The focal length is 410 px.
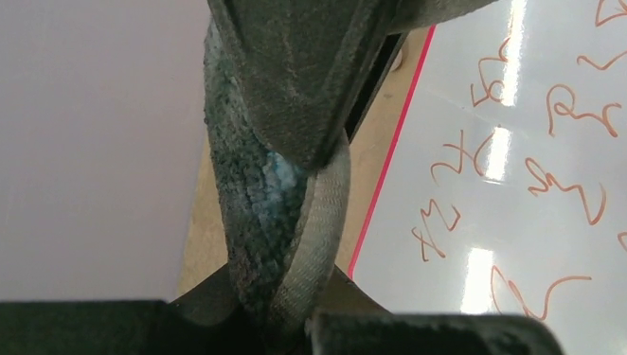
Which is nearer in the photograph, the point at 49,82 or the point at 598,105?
the point at 598,105

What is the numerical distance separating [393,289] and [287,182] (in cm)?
34.0

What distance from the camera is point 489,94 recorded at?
0.34 m

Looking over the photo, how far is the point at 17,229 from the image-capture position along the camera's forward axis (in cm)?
49.2

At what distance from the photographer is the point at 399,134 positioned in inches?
15.60

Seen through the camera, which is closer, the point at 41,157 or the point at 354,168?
the point at 354,168

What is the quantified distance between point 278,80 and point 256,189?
21 millimetres

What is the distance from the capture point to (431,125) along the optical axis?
374 mm

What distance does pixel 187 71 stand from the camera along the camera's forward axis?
61.5 centimetres

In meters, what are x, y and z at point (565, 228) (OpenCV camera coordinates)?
(0.181, 0.037, 0.292)

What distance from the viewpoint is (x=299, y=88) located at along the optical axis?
0.06 meters

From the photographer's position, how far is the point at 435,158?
36.8cm

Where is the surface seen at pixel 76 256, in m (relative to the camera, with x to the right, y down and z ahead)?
(-0.318, 0.105, 0.544)

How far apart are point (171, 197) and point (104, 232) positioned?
106mm

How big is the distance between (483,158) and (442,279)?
108mm

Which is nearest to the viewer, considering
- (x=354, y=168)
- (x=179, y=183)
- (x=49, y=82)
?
(x=354, y=168)

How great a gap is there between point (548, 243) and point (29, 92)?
565 mm

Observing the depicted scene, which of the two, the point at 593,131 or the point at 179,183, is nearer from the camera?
the point at 593,131

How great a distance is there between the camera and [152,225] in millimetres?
613

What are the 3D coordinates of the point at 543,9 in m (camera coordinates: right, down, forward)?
(0.183, -0.133, 0.317)

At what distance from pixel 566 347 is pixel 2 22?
0.63m

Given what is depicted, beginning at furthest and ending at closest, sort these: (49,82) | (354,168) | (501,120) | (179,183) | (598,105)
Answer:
1. (179,183)
2. (49,82)
3. (354,168)
4. (501,120)
5. (598,105)

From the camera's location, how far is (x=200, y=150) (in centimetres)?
65.0
